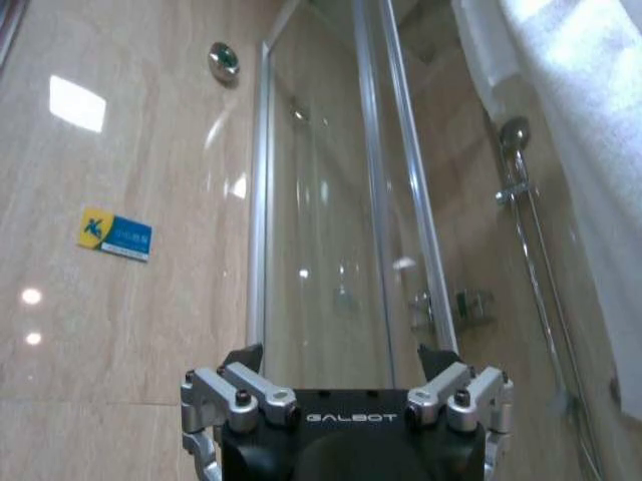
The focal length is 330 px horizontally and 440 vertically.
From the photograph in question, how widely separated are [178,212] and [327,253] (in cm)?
36.0

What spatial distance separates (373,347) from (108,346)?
0.489 metres

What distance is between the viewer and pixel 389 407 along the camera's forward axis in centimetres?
12.9

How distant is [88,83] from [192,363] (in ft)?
1.681

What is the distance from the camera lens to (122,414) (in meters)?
0.591

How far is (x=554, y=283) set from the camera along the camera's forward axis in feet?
3.293

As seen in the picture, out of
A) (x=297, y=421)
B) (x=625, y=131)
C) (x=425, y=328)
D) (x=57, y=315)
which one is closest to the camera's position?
(x=297, y=421)

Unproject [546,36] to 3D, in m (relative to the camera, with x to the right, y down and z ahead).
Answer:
(0.249, -0.174, 0.360)

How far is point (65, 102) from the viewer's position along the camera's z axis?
678mm

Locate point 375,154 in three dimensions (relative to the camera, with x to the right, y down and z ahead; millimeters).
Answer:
(93, -119, 573)

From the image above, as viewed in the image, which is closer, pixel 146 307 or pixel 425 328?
pixel 425 328

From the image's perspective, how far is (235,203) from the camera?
86.7 centimetres

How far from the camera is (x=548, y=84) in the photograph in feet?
1.158

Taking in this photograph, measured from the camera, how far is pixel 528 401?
1.033 m

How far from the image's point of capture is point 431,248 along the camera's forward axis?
0.479 m

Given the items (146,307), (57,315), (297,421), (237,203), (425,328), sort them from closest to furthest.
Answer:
(297,421)
(425,328)
(57,315)
(146,307)
(237,203)

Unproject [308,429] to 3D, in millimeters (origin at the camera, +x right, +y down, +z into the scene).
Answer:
(-5, 51, 119)

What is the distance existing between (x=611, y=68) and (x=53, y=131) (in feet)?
2.885

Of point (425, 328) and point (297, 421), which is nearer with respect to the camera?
point (297, 421)

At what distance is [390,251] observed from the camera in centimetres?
51.4

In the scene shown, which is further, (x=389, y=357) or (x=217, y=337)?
(x=217, y=337)

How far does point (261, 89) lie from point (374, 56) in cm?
46.6

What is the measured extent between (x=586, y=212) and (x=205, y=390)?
0.406 metres
